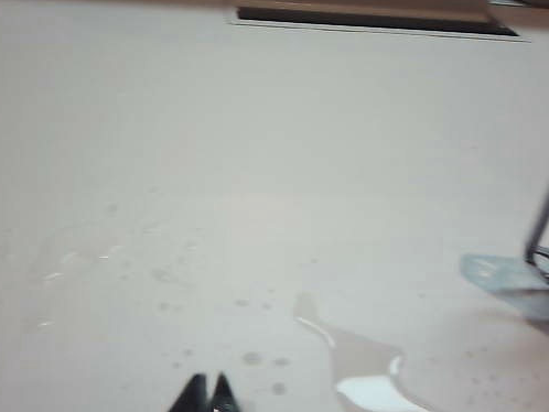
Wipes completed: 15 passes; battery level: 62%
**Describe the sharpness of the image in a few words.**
soft and slightly blurry

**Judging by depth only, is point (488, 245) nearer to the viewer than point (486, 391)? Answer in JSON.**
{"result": false}

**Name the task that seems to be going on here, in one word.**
cleaning

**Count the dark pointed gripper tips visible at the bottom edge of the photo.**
two

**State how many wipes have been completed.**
15 passes

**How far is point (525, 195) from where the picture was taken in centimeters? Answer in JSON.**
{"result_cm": 37.8}

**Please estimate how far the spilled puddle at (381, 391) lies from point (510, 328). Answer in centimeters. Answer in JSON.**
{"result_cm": 8.9}

